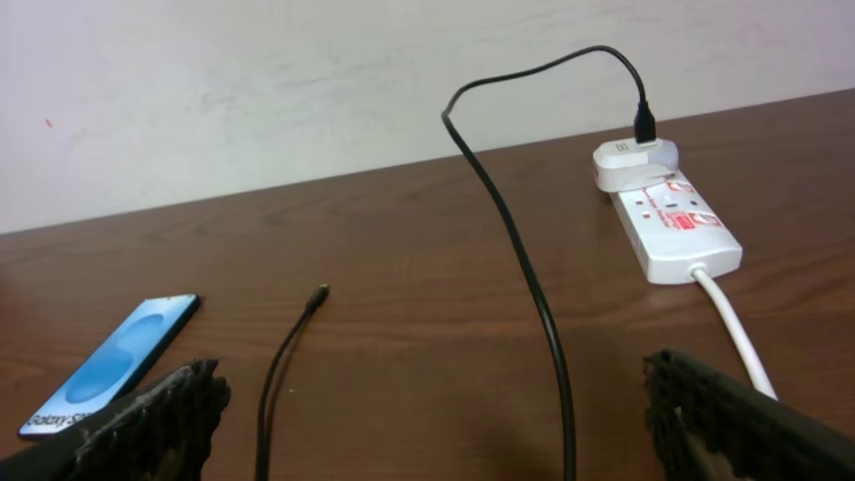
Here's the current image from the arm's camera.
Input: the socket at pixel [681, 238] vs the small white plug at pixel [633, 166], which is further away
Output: The small white plug
